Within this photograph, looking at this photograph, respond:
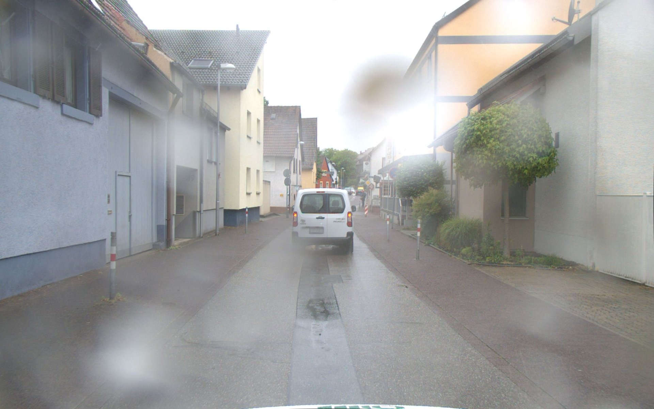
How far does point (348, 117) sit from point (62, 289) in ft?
133

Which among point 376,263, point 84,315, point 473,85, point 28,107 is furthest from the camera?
point 473,85

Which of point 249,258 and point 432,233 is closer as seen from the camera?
point 249,258

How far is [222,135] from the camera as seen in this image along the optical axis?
24.4m

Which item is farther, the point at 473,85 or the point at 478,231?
the point at 473,85

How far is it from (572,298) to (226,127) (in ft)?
59.6

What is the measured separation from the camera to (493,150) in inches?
526

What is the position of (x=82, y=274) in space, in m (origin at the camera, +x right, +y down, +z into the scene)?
(-4.55, 1.27, 10.03)

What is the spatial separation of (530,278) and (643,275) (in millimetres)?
2070

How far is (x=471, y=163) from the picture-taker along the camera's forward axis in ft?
45.9

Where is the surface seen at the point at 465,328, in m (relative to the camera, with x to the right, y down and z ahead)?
(1.64, 1.48, 6.76)

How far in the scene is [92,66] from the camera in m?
10.3

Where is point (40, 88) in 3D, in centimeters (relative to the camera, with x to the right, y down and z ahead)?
(-437, -161, 821)

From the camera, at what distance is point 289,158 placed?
51.0 meters

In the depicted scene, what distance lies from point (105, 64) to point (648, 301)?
10628 mm

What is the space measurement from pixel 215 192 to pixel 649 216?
16.5m

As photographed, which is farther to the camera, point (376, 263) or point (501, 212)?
point (501, 212)

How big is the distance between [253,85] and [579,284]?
2274cm

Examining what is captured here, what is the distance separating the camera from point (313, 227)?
49.4 feet

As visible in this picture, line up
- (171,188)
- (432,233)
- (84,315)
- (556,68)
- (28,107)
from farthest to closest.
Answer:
(432,233) → (171,188) → (556,68) → (28,107) → (84,315)

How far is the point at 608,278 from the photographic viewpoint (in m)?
11.1

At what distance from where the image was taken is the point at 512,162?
13.2 metres

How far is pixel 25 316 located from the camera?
678 centimetres
